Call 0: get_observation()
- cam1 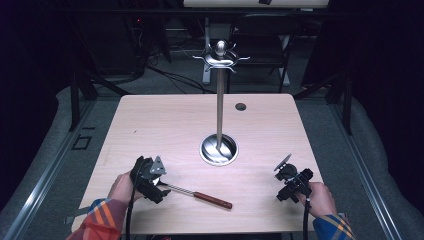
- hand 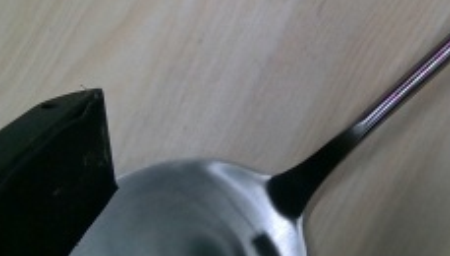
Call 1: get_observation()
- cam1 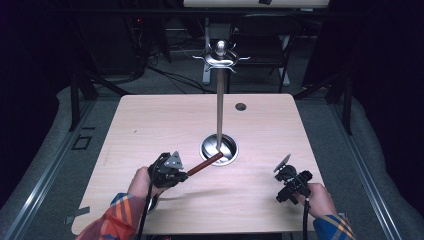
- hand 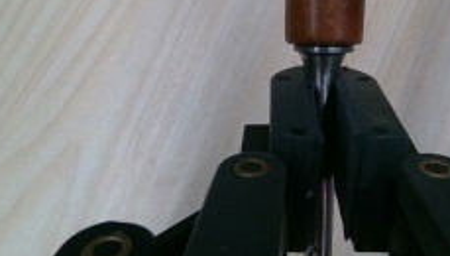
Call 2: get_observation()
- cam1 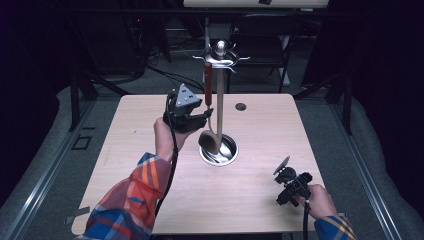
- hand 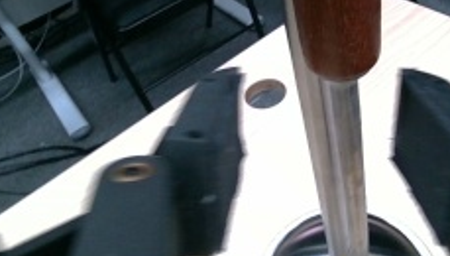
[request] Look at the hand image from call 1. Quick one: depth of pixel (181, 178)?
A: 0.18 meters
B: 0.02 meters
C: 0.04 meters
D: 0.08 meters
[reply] A: 0.18 meters
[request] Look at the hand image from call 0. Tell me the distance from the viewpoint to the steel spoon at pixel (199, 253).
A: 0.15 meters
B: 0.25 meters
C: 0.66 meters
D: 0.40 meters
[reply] A: 0.15 meters
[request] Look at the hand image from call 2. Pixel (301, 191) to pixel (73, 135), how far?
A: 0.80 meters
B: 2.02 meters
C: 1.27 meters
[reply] C: 1.27 meters
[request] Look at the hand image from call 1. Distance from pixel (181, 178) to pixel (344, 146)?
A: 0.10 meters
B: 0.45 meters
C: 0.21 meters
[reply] A: 0.10 meters
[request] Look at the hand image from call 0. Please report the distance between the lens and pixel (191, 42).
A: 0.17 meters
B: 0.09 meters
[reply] A: 0.17 meters
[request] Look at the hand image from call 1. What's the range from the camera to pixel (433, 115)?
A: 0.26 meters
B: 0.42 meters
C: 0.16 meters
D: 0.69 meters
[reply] C: 0.16 meters
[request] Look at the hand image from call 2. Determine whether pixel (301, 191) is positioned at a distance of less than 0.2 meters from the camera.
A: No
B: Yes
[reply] A: No
